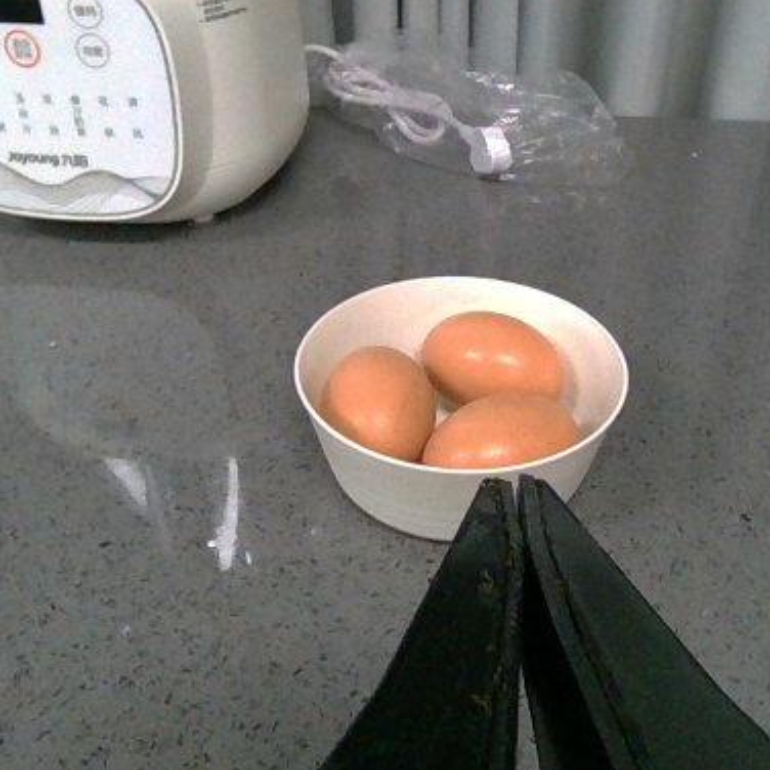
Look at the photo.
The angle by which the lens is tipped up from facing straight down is 53°.
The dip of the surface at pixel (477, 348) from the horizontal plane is 30°.
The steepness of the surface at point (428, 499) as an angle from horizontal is 73°.
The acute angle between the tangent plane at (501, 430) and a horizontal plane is 10°.
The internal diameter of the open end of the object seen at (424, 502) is 11 centimeters.
